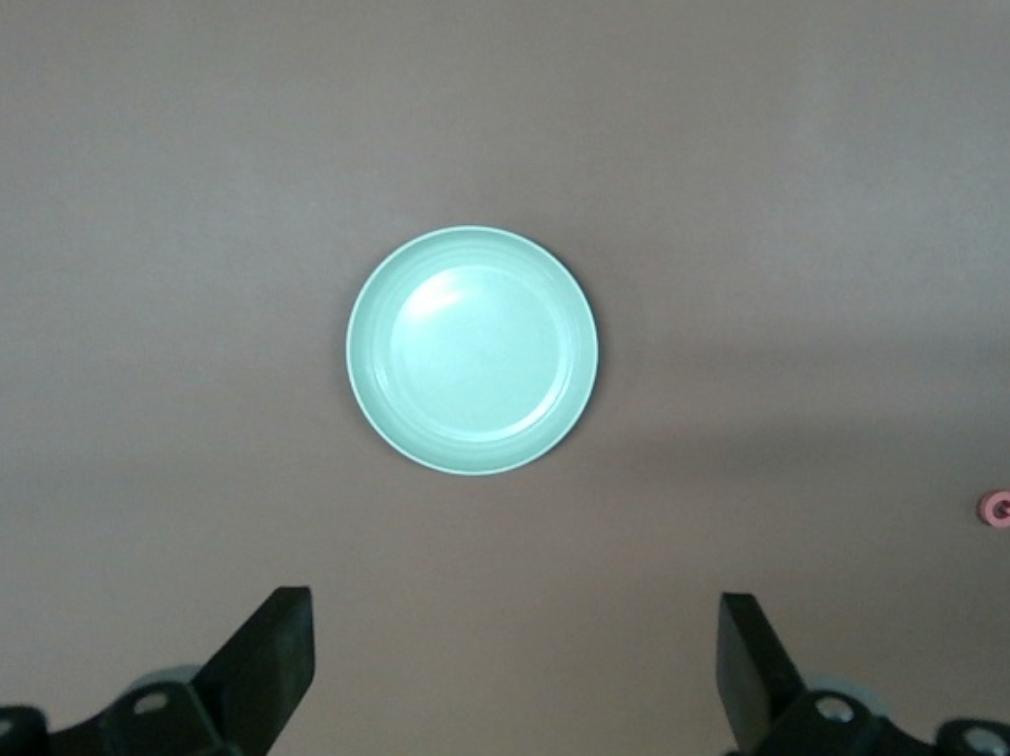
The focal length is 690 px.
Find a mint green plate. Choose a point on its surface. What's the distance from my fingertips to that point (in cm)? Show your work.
Where the fingertips would meet: at (518, 627), depth ≈ 16.4 cm
Mint green plate: at (471, 334), depth ≈ 56.7 cm
Forward = object depth − fingertip depth = 56.7 − 16.4 = 40.3 cm
Right of the fingertips ≈ -6.4 cm
Down from the fingertips ≈ -9.0 cm
Total distance = √(forward² + right² + down²) = √(40.3² + (-6.4)² + (-9.0)²) = 41.8 cm
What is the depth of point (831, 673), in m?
0.62
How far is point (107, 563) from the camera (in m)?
0.58
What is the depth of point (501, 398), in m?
0.57
